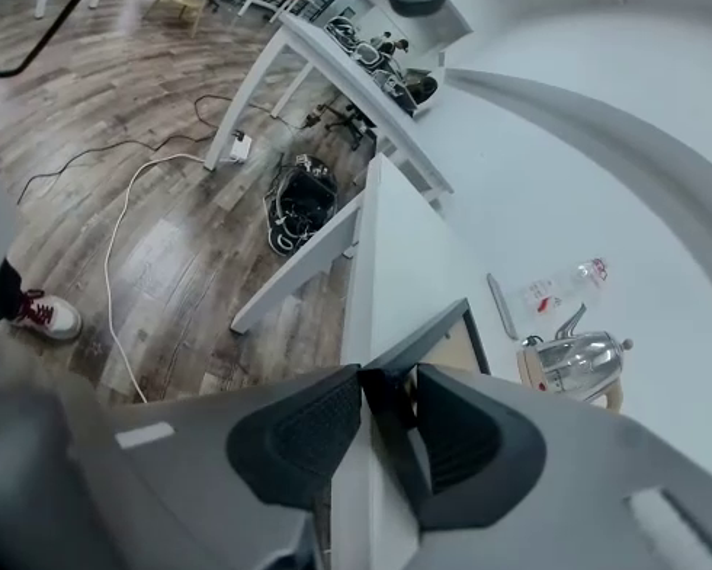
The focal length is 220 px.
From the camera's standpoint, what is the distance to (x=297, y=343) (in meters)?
0.95

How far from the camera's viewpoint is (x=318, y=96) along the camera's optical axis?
230.0 cm

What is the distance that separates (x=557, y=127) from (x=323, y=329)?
60.94 inches

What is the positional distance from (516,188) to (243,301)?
1.25 meters

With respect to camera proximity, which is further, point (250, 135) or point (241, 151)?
point (250, 135)

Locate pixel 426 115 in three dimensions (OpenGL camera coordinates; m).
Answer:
(0.786, 2.013, -2.061)

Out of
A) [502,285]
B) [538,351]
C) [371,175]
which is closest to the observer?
[371,175]

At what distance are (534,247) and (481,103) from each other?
157.5 centimetres

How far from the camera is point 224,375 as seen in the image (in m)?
0.71

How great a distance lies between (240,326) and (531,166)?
1.38 metres

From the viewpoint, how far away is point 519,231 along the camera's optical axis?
0.66 meters

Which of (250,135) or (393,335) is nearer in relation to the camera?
(393,335)

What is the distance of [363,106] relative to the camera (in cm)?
68.3

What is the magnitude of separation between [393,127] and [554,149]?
29.38 inches

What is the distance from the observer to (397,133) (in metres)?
0.76

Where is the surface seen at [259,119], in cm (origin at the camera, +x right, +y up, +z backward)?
(-80.6, 125.7, -140.5)

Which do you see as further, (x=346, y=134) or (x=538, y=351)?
(x=346, y=134)

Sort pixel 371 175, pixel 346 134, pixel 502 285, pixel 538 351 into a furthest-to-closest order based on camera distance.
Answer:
1. pixel 346 134
2. pixel 502 285
3. pixel 538 351
4. pixel 371 175

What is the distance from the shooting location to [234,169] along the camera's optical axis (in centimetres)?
109.5

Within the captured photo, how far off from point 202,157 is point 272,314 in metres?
0.91

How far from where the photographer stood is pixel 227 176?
104.2 cm

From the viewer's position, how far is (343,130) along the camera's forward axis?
7.721 ft

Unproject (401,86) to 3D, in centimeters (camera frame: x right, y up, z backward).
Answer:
(24.5, 123.1, -102.4)
